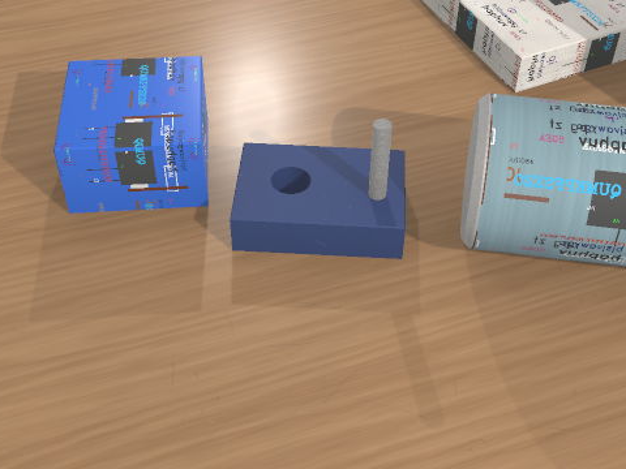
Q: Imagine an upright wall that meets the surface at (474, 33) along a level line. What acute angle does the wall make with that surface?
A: 0 degrees
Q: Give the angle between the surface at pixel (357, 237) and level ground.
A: 90 degrees
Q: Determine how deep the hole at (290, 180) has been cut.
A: 1.6 cm
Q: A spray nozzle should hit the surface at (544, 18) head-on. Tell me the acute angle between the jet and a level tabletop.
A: 90 degrees
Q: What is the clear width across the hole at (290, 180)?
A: 2.0 cm
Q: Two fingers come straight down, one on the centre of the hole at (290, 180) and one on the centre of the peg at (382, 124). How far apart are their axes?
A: 4.3 cm
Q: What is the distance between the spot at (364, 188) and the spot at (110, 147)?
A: 12.3 cm
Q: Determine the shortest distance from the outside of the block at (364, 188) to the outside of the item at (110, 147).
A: 1.6 cm
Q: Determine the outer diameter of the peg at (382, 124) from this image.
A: 0.9 cm
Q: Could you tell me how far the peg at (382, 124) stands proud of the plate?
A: 4.3 cm
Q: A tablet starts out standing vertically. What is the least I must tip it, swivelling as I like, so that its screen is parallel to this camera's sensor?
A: 46 degrees
